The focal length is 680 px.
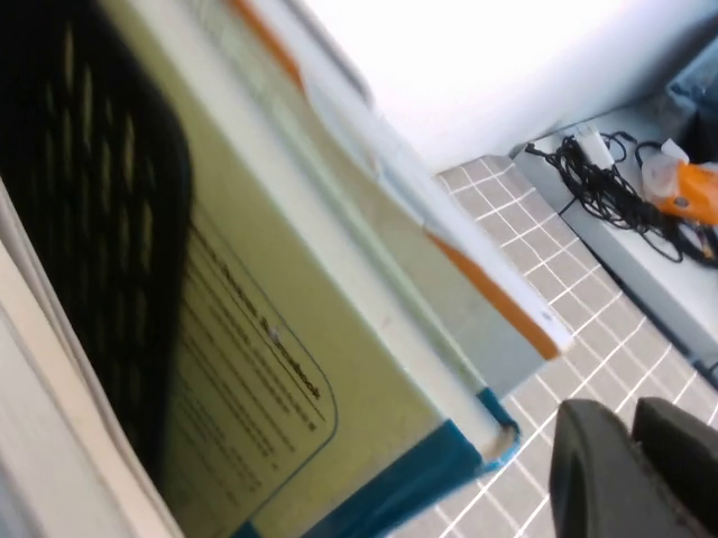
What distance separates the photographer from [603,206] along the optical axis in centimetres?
104.8

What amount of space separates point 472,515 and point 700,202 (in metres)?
0.779

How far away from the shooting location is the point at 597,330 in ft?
2.719

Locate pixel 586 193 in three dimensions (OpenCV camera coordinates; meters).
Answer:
(0.355, -0.130, 1.045)

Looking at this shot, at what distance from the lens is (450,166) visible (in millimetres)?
896

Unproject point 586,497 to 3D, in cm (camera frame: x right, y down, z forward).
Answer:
(2.9, 2.7, 8.5)

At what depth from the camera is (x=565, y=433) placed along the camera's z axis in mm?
106

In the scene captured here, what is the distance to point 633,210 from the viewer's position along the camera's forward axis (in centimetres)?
107.0

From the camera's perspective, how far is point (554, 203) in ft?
3.378

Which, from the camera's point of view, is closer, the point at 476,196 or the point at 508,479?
the point at 508,479

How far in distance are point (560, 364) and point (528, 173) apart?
378mm

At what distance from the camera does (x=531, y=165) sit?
102.5 centimetres

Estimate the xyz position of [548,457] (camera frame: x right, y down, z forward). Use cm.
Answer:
(18.1, 16.8, 63.7)

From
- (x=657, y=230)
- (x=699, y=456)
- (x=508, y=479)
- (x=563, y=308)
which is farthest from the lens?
(x=657, y=230)

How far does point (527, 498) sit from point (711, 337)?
502 millimetres

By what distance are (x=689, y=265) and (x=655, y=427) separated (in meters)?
1.087

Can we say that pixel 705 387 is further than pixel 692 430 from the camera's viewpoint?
Yes

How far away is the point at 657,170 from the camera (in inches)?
44.36

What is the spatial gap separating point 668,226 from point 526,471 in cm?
65.4

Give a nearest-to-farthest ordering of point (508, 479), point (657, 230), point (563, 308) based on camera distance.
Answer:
point (508, 479) < point (563, 308) < point (657, 230)

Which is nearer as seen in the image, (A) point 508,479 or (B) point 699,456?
(B) point 699,456

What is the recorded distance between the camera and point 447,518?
0.539m

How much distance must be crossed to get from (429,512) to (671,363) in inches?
18.74
